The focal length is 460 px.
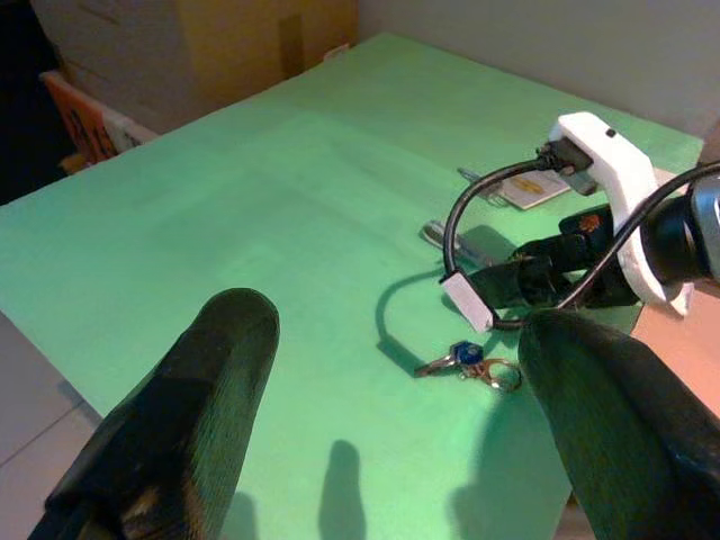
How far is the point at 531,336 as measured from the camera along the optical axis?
9.9 centimetres

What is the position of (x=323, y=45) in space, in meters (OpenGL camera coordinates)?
(-0.060, 0.322, -0.651)

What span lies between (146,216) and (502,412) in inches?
12.01

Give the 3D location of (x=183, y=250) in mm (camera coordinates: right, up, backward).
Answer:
(-138, 15, -346)

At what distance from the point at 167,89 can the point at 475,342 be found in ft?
1.588

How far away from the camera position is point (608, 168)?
0.233 meters

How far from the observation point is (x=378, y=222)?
378 millimetres

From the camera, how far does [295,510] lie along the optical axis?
22.4cm

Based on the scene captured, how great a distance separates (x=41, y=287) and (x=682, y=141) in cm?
62.5

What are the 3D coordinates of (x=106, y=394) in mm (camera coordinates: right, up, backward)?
(-151, -72, -264)

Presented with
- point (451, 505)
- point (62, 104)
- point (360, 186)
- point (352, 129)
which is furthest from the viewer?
point (62, 104)

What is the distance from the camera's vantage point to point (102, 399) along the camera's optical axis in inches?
10.32

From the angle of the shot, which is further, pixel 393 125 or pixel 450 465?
pixel 393 125

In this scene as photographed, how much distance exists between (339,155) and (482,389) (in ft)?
0.877

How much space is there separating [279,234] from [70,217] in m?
0.171

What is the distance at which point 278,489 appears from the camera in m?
0.230

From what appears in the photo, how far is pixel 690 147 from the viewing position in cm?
49.4

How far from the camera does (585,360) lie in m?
0.078

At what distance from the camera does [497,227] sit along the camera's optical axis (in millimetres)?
380

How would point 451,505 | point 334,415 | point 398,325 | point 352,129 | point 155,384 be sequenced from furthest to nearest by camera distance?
point 352,129, point 398,325, point 334,415, point 451,505, point 155,384

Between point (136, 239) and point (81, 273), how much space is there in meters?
0.046

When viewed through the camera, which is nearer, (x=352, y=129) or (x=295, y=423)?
(x=295, y=423)
